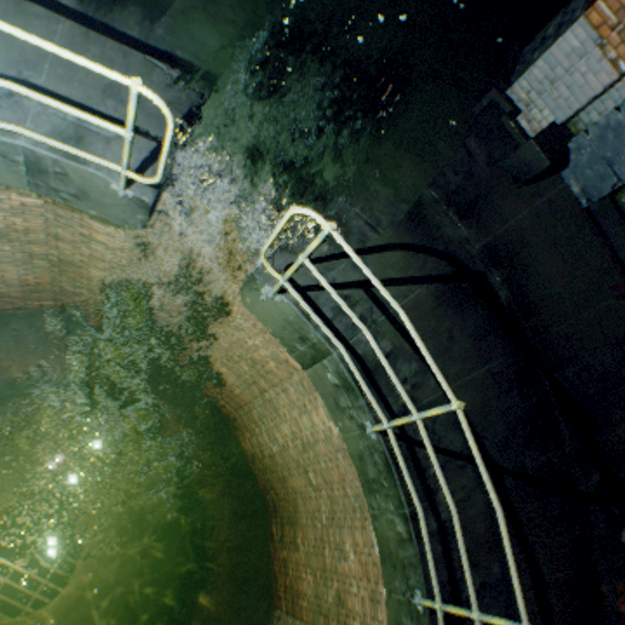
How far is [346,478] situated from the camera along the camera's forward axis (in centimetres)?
615

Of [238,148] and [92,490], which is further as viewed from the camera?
[92,490]

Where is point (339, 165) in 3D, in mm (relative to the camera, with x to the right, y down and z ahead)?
(295, -1454, 5616)

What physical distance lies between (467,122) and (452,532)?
14.3 feet

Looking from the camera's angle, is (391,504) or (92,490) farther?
(92,490)

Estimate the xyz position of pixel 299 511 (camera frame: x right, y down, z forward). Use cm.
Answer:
(-15, 282, 776)

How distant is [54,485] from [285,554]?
785cm

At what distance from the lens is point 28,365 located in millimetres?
11807

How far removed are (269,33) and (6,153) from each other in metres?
2.84

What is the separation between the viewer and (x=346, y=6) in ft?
20.8

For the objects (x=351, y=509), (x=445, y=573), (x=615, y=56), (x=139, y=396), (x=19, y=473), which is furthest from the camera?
(x=19, y=473)

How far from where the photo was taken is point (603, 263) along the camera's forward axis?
574 cm

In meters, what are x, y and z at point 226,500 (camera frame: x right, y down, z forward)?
(-1.74, 3.95, 11.60)

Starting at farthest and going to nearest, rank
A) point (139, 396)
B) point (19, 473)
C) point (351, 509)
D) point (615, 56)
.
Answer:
point (19, 473)
point (139, 396)
point (351, 509)
point (615, 56)

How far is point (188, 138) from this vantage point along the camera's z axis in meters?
5.02

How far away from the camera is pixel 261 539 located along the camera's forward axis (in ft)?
30.8

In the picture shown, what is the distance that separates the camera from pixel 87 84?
4681 mm

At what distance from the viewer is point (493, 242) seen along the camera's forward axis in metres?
5.63

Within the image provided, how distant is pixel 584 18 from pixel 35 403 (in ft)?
43.4

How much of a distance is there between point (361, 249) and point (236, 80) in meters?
2.03

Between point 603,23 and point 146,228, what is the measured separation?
4525mm

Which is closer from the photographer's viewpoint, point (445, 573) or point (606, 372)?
point (445, 573)

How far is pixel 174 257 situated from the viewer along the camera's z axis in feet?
19.7
